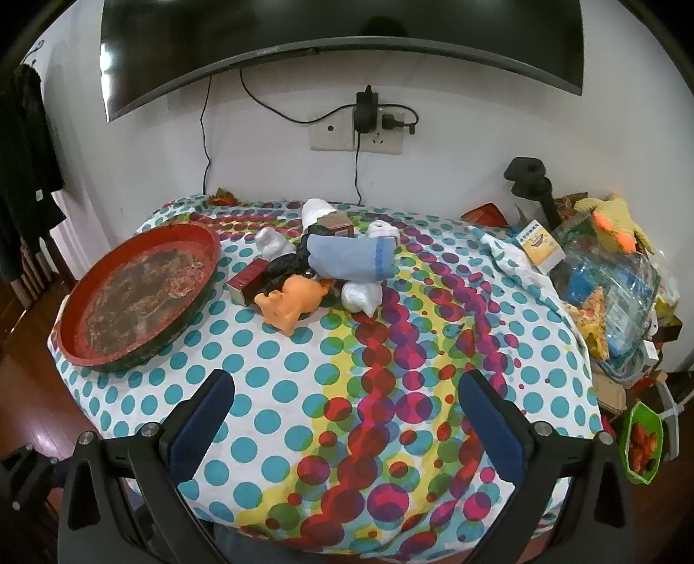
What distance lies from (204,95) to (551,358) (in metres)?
0.735

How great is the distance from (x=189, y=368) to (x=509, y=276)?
0.434 metres

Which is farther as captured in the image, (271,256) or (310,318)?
(271,256)

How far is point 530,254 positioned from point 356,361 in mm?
308

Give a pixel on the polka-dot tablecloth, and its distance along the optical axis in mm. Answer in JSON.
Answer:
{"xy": [304, 382], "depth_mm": 239}

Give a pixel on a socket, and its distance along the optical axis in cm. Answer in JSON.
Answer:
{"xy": [386, 143], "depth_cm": 40.9}

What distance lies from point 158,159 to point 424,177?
2.134ft

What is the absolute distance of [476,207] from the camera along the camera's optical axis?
0.452m

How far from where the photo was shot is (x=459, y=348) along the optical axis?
0.829 ft

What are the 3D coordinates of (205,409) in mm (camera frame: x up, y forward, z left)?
(-41, 79, 50)

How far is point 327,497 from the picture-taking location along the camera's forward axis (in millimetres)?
160

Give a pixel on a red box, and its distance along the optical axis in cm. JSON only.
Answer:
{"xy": [247, 278], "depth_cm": 30.7}

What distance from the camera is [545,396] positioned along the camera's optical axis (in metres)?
0.201

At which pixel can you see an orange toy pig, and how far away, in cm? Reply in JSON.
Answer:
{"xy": [293, 300], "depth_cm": 26.7}

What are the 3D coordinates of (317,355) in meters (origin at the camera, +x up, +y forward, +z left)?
(-0.061, 0.261, 0.028)

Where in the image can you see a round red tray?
(78, 343)

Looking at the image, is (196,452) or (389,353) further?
(389,353)

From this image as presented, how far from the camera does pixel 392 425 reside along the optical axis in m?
0.205

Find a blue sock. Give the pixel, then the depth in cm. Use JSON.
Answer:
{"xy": [351, 260], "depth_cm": 27.0}

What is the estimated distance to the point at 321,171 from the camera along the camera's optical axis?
476mm

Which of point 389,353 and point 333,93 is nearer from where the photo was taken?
point 389,353

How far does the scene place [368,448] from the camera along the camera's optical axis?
191 millimetres

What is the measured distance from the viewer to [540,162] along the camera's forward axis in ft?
0.985
